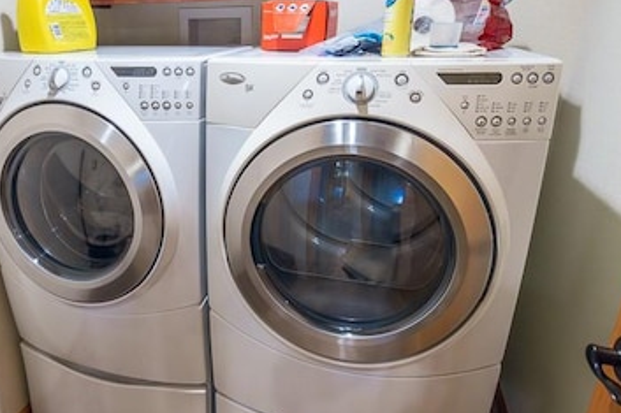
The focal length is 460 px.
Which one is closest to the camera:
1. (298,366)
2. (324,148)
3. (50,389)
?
(324,148)

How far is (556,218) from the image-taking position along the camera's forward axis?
1494 mm

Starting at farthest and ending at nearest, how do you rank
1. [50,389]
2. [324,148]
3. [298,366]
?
[50,389] > [298,366] > [324,148]

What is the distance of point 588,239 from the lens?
50.6 inches

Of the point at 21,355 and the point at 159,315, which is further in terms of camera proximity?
the point at 21,355

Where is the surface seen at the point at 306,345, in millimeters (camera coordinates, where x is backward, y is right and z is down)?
(-1068, -20, 312)

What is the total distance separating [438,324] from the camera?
1.02 metres

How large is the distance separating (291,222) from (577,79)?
3.10 feet

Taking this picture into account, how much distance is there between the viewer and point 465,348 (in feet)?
3.50

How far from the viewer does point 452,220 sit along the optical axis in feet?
3.10

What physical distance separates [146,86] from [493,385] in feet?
3.31

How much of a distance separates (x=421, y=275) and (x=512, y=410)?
925 millimetres

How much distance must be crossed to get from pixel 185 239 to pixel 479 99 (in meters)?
0.68

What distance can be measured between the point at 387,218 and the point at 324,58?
1.19ft

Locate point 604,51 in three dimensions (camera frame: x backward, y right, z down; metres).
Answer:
(-1.30, 0.70, -0.38)

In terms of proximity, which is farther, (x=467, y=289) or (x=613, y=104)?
(x=613, y=104)

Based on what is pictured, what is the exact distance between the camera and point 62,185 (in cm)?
116

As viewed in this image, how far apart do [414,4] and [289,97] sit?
348mm

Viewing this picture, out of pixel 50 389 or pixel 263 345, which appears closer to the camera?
pixel 263 345

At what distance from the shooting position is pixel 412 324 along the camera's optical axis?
1.03 meters

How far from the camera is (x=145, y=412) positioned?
4.27ft

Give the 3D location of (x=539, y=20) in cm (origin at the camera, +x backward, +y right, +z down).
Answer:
(-152, 65, -56)

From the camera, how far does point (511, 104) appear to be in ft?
2.98
